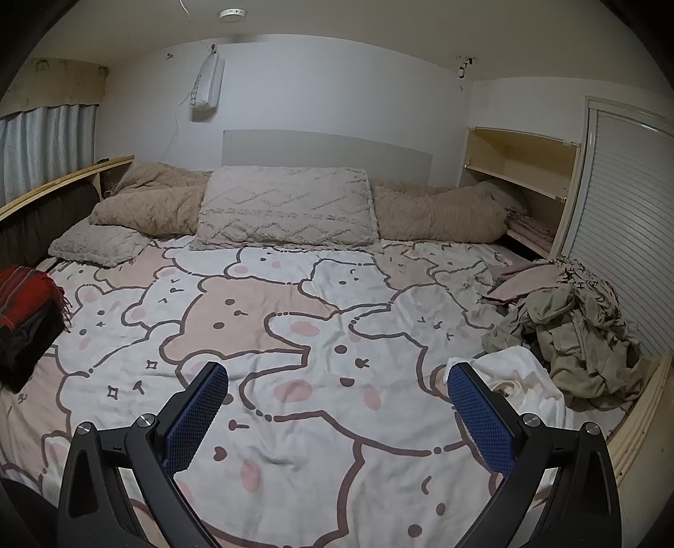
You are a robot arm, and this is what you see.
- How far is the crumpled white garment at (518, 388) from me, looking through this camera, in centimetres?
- The crumpled white garment at (518, 388) sits about 35.4 cm away.
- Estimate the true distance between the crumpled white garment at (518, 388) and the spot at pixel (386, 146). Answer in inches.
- Around 52.3 in.
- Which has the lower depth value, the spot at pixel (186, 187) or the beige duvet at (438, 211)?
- the spot at pixel (186, 187)
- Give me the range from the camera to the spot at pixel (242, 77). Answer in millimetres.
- I'd say 921 mm.
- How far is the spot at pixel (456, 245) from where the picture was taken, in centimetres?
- Close to 106.7 cm.
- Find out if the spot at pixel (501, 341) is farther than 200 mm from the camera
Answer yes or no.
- Yes.
